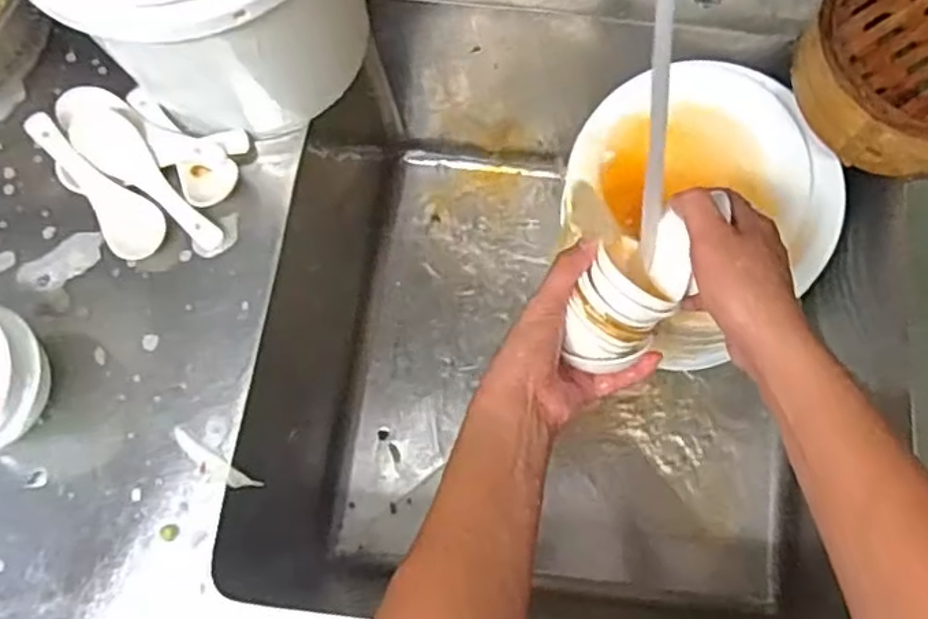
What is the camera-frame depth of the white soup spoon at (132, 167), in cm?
59.7
